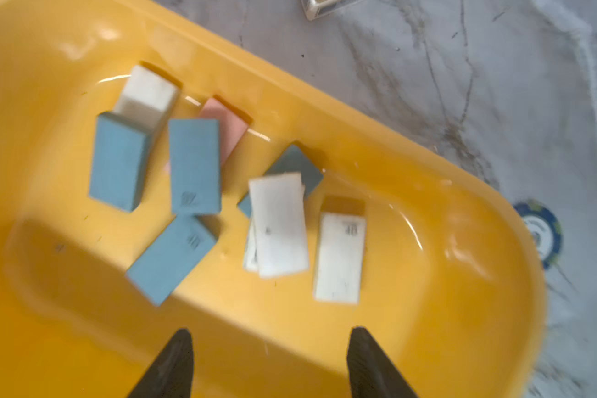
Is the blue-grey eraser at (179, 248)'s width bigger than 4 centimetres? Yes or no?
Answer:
no
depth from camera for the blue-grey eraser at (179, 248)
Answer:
roughly 16.1 centimetres
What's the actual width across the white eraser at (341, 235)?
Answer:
roughly 2.5 centimetres
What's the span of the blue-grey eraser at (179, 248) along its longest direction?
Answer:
roughly 4.5 centimetres
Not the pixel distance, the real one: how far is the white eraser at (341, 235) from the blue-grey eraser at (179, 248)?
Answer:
roughly 8.6 centimetres
